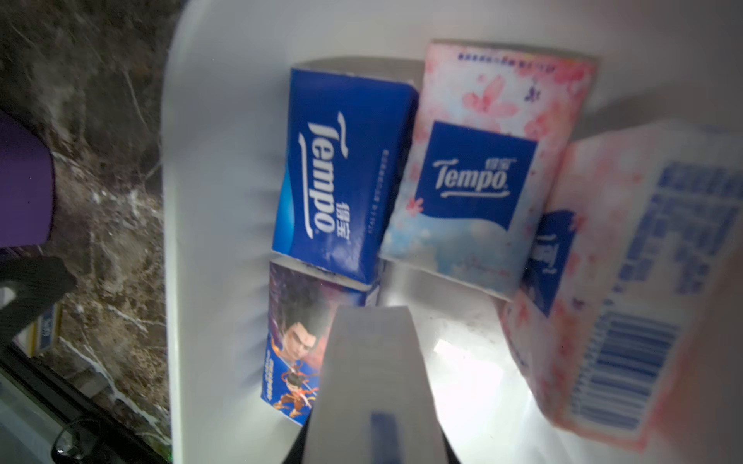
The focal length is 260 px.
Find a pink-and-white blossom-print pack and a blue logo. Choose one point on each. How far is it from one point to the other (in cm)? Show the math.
Pink-and-white blossom-print pack: at (501, 100), depth ≈ 8.3 cm
Blue logo: at (476, 168), depth ≈ 8.9 cm
Gap across the image ≈ 2.0 cm
Depth gap = 8.9 - 8.3 = 0.6 cm
Distance = √(gap across the image² + depth gap²) = √(2.0² + 0.6²) = 2.1 cm
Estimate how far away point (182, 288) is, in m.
0.093
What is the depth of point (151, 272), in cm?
19.9
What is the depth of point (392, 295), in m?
0.135
